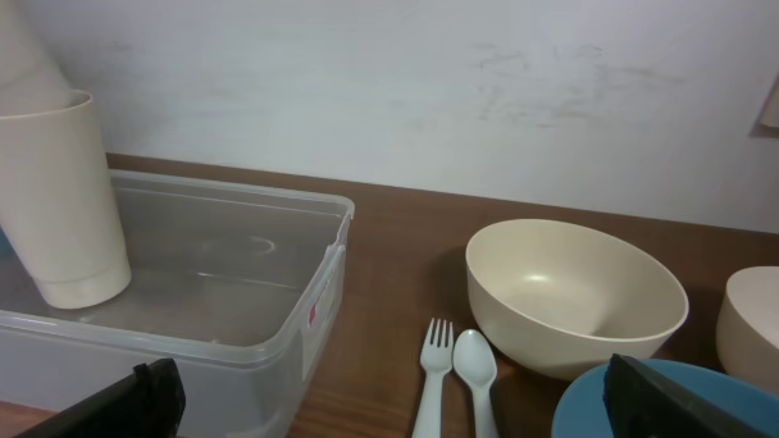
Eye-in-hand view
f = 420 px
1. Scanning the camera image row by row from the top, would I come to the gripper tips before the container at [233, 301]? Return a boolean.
false
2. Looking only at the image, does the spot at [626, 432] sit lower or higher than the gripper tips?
lower
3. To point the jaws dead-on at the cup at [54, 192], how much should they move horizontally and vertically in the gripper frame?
left 24.8 cm, then down 3.2 cm
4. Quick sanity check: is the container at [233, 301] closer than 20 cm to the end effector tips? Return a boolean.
false
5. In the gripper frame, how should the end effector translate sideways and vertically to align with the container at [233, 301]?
left 13.9 cm, then down 14.8 cm
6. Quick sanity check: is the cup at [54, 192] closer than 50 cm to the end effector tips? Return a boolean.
true
